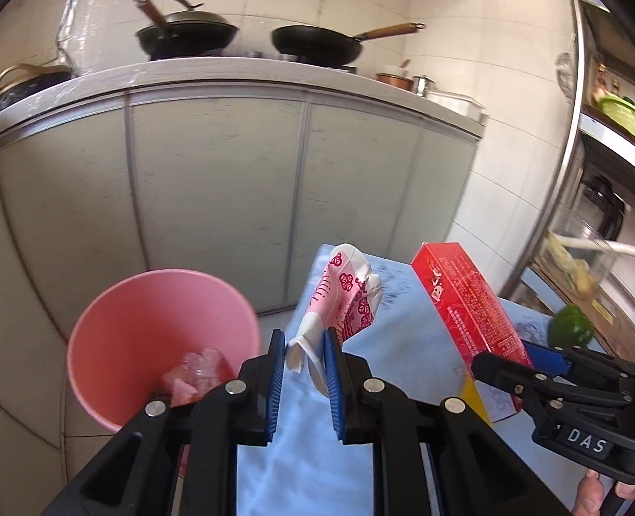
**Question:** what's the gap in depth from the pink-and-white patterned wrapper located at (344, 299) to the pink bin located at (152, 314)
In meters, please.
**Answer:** Approx. 0.163 m.

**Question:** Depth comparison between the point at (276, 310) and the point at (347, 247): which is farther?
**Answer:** The point at (276, 310).

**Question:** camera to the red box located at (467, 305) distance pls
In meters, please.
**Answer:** Approx. 0.151 m.

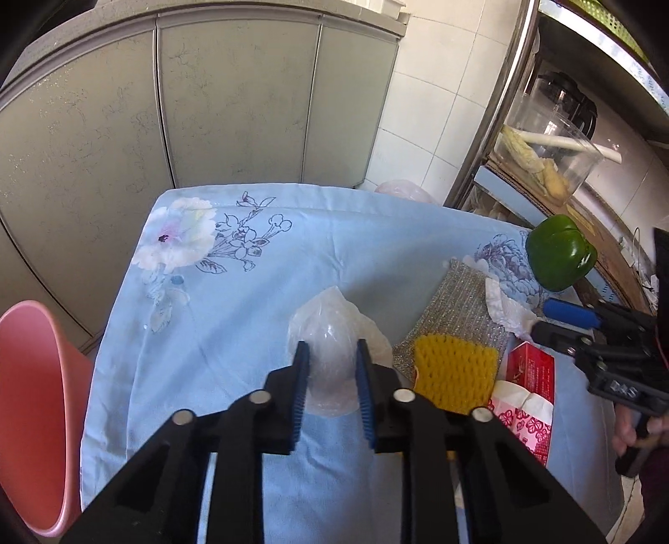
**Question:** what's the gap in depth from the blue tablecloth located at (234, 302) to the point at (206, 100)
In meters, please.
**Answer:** Approx. 0.212 m.

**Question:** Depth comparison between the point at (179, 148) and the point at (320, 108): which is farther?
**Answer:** The point at (320, 108).

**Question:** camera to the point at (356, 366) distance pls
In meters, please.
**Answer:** Approx. 0.111 m.

